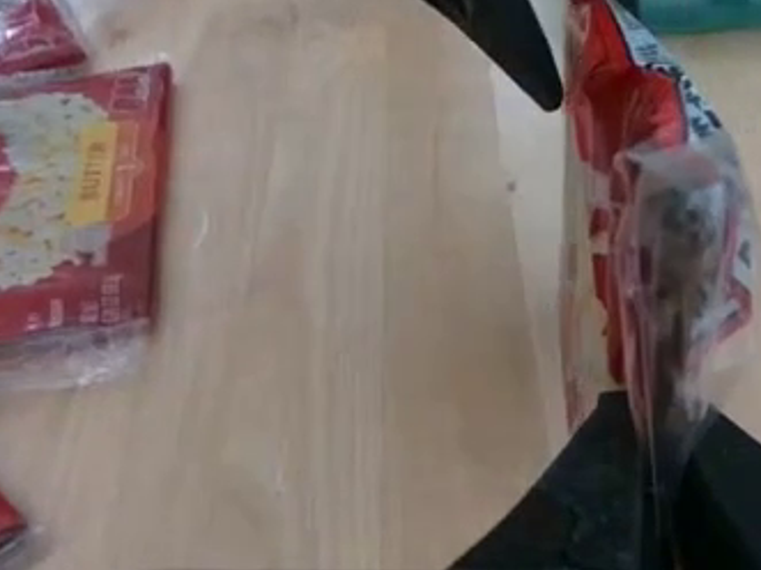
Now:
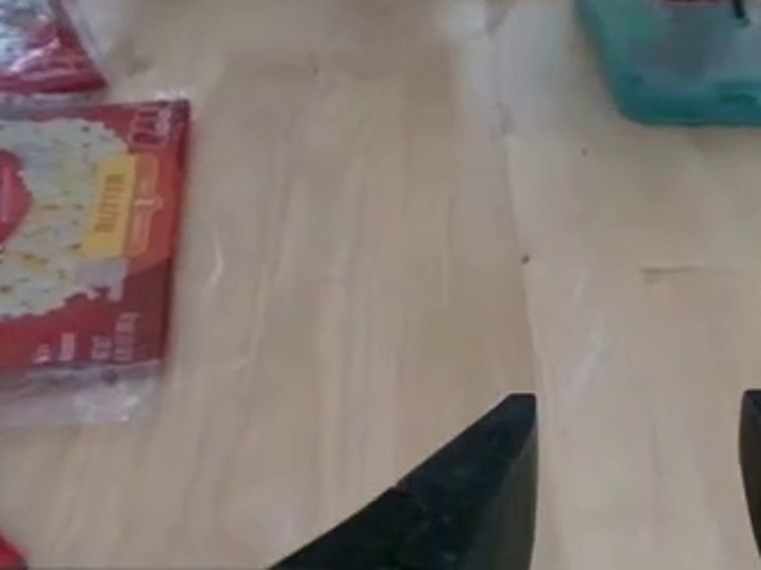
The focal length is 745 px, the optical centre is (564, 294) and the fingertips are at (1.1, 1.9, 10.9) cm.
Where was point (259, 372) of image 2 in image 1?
[245, 323]
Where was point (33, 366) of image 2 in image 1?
[24, 334]
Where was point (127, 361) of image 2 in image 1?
[114, 322]
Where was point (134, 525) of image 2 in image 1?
[130, 480]
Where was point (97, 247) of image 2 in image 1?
[82, 214]
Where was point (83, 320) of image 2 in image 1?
[71, 286]
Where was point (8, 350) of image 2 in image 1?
out of view
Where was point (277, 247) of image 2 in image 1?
[261, 198]
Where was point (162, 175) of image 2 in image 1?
[143, 139]
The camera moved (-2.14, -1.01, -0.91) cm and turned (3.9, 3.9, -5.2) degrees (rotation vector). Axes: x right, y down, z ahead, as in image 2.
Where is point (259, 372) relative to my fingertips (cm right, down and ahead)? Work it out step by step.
Same point in image 1: (245, 323)
Lens distortion: small
With the camera's turn undone = (245, 323) rotated by (-3.9, -3.9, 5.2) degrees = (178, 343)
Parallax in x = 178 - 259 = -81 px
Pixels from centre = 178 - 564 = -386 px
Depth = (focal length * move right - pixels from centre * move ahead) / parallax = (745 * (-2.14) - (-386) * (-0.91)) / (-81) = (-1594.3 - 351.26) / (-81) = -1945.56 / (-81) = 24.0 cm
Right of the camera = (x - centre x) * depth / focal length = (259 - 564) * 24.0 / 745 = -9.8 cm
Down from the camera = (y - centre y) * depth / focal length = (372 - 294) * 24.0 / 745 = 2.5 cm
Offset = (right, down, depth) - fingertips = (-9.8, 2.5, 24.0) - (1.1, 1.9, 10.9) = (-10.9, 0.6, 13.1) cm
Between the fingers? no
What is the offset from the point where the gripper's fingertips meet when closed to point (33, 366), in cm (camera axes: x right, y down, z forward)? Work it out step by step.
Same point in image 1: (24, 334)
Lens distortion: small
With the camera's turn undone = (24, 334) rotated by (-3.9, -3.9, 5.2) degrees = (-64, 334)
Parallax in x = -64 - 33 = -97 px
Pixels from centre = -64 - 564 = -628 px
Depth = (focal length * move right - pixels from centre * move ahead) / parallax = (745 * (-2.14) - (-628) * (-0.91)) / (-97) = (-1594.3 - 571.48) / (-97) = -2165.78 / (-97) = 22.3 cm
Right of the camera ~ -16.1 cm
Down from the camera ~ 2.2 cm
Offset = (right, down, depth) - fingertips = (-16.1, 2.2, 22.3) - (1.1, 1.9, 10.9) = (-17.2, 0.3, 11.4) cm
Between the fingers? no
